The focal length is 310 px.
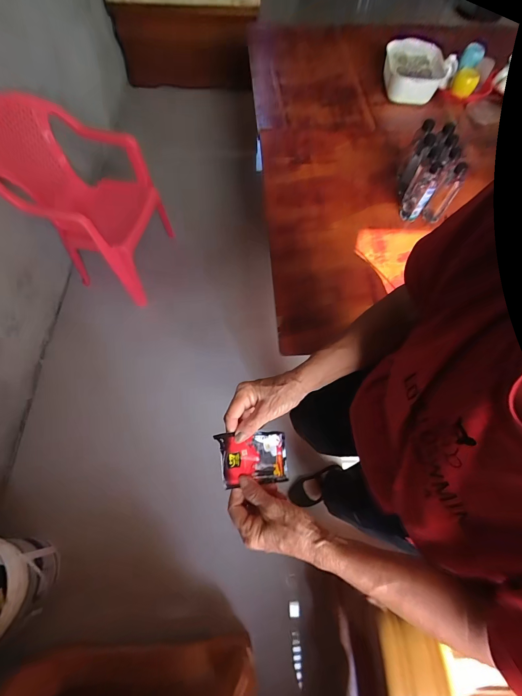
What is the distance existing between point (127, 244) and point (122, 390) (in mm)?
735

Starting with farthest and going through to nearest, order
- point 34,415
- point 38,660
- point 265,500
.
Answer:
point 34,415 → point 38,660 → point 265,500

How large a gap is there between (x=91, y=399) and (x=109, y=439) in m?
0.216

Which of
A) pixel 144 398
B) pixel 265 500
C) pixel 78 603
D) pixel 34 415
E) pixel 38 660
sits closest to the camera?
pixel 265 500

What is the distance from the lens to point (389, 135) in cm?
118.0

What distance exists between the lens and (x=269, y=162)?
3.561ft

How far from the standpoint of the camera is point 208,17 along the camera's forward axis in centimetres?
169.8

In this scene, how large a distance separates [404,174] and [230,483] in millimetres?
1130

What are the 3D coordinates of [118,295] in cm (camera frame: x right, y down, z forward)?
(-66.6, -24.7, 146.5)

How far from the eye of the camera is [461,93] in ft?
4.264

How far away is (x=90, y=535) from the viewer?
1347 mm

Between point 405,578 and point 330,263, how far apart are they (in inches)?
29.82

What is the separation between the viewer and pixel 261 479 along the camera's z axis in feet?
1.331

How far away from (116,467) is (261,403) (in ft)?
4.635

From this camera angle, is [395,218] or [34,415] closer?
[395,218]

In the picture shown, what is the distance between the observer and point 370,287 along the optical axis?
34.22 inches

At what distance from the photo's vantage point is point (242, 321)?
1736mm

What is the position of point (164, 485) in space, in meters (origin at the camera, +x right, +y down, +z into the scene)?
(-0.491, 0.699, 1.593)

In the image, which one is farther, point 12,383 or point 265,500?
point 12,383

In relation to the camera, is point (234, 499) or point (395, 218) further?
point (395, 218)

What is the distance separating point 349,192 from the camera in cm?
106.1

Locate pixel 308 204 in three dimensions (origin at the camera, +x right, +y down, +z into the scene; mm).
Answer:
(151, -454, 994)

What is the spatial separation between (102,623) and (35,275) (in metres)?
1.212
